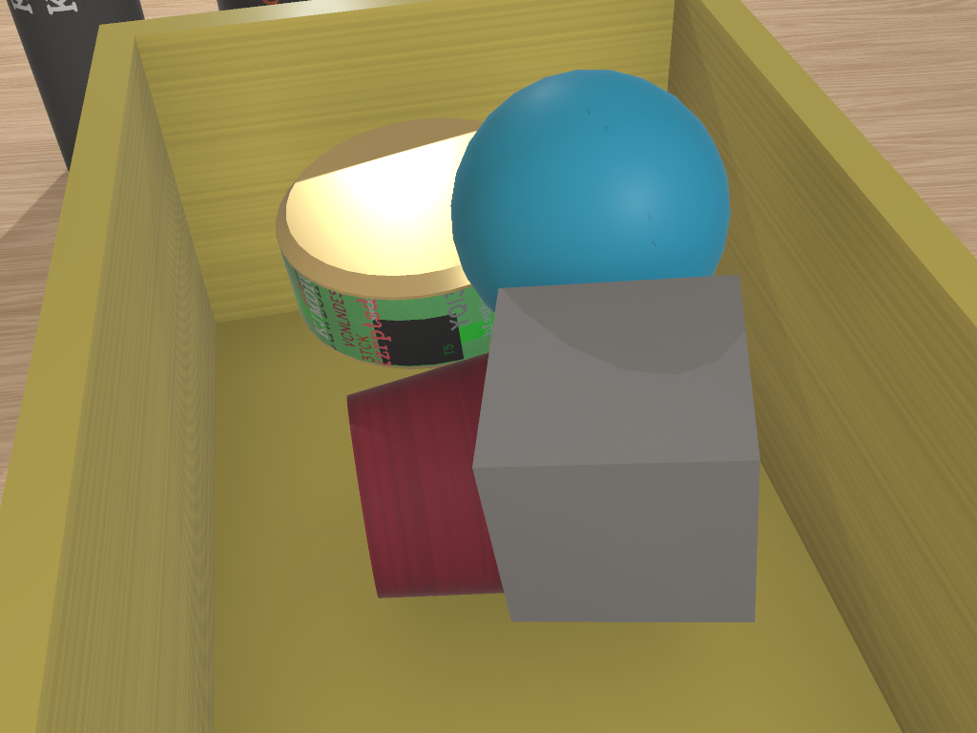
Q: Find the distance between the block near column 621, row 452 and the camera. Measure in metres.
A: Maybe 0.184 meters.
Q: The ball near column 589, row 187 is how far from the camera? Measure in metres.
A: Somewhere near 0.219 meters.
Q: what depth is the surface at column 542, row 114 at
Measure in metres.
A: Around 0.227 meters.
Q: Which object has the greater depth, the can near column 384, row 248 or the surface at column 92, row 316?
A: The can near column 384, row 248 is the more distant one.
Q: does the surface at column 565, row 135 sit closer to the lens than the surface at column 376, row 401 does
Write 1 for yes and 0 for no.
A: 1
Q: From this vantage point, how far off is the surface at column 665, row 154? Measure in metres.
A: Estimated at 0.223 meters.
